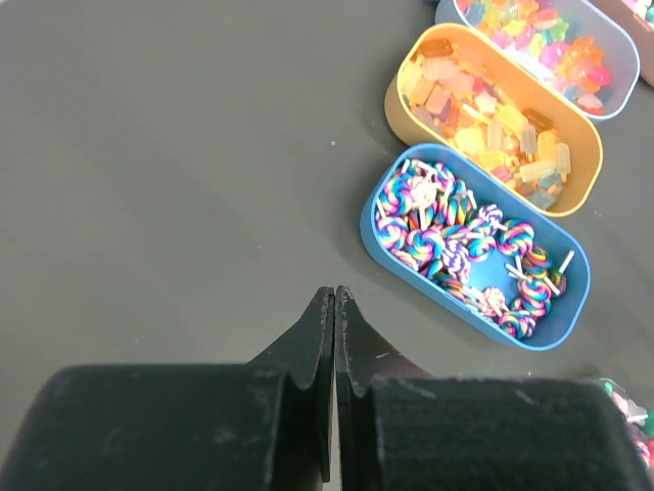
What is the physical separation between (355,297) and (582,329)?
219 mm

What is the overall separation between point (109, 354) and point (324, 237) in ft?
0.592

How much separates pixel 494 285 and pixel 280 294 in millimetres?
183

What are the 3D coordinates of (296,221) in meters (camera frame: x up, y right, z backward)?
(0.020, -0.029, -0.324)

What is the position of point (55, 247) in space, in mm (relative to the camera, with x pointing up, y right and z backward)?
(-1, -201, -287)

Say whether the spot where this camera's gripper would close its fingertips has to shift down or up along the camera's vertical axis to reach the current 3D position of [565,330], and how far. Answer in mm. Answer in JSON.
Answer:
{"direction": "down", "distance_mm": 47}

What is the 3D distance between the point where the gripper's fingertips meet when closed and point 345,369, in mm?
76

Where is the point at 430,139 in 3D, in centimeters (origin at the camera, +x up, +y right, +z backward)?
(8.5, 7.9, -31.8)

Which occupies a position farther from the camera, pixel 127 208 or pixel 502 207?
pixel 502 207

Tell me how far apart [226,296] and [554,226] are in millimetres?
267

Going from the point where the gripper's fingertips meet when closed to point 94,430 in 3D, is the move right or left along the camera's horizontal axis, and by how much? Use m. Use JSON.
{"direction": "left", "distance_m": 0.020}

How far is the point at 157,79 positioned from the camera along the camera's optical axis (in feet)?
1.038

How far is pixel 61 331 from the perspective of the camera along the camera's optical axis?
0.280 meters

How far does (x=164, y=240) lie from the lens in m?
0.302

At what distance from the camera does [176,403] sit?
0.032 metres

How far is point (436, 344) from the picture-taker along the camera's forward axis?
334 millimetres

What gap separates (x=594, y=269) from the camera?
14.75 inches

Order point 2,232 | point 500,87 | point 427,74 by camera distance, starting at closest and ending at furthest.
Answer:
point 2,232, point 427,74, point 500,87

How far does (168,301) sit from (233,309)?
0.158ft

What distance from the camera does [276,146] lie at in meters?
0.328

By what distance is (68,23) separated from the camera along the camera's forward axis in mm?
309

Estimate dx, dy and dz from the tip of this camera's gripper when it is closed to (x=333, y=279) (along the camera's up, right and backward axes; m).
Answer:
(-0.008, 0.000, -0.174)

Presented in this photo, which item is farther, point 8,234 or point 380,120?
point 380,120

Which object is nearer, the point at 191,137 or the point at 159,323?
the point at 159,323

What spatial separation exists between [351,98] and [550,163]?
0.187m

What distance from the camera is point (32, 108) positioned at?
29.5 centimetres

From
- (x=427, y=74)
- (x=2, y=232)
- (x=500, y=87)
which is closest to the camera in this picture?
(x=2, y=232)
